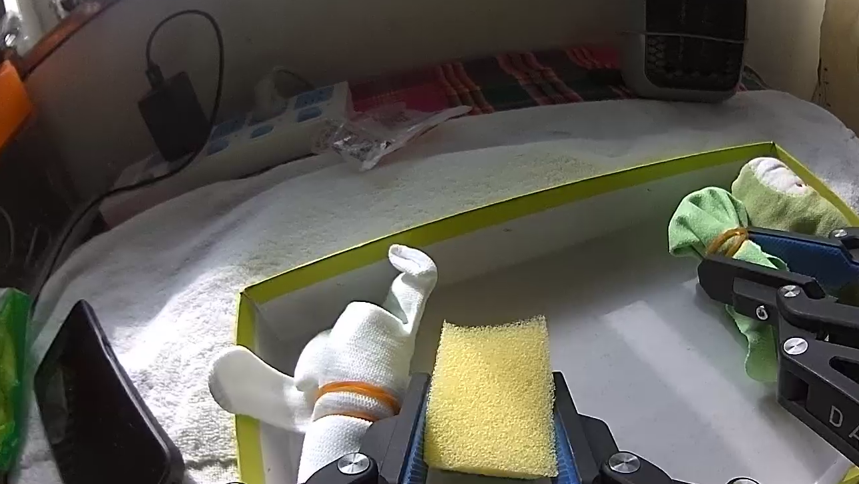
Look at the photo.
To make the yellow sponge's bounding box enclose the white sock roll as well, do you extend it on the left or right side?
left
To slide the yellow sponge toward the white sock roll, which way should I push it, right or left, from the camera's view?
left
